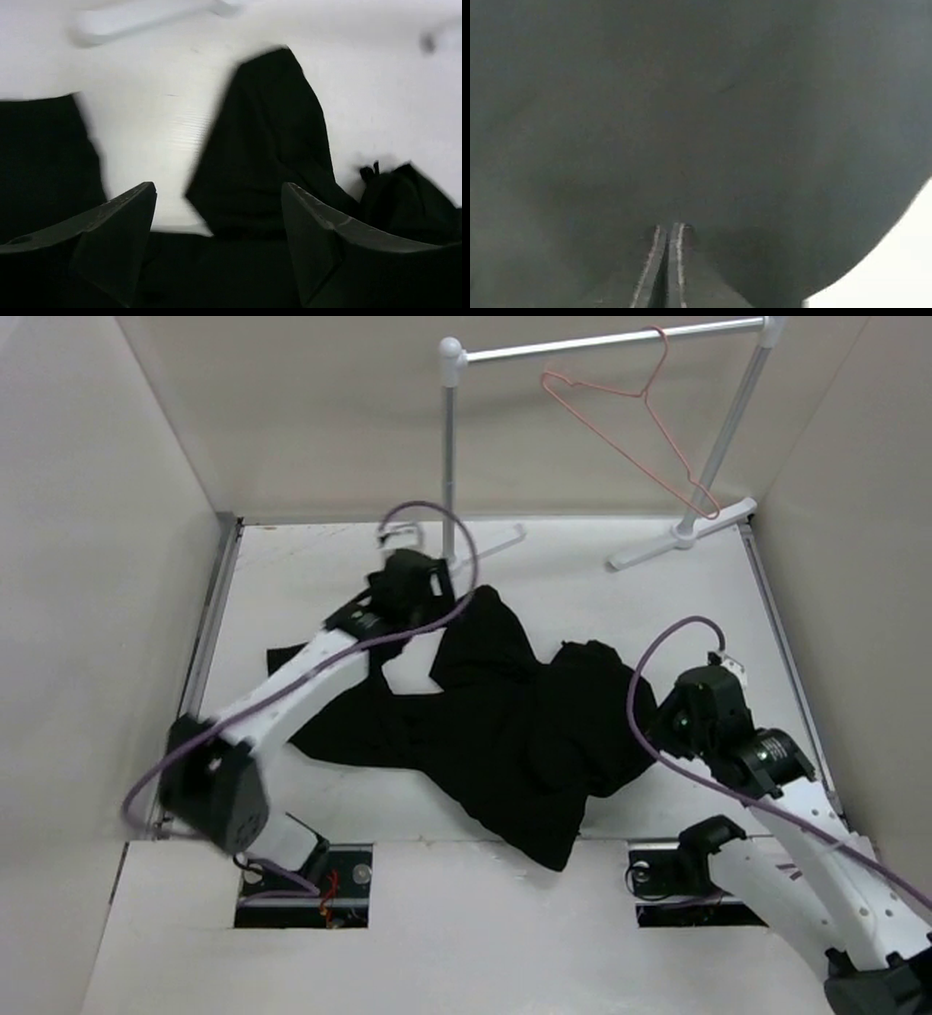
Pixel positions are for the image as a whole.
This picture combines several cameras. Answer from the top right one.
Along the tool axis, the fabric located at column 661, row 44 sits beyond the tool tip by 146 mm.
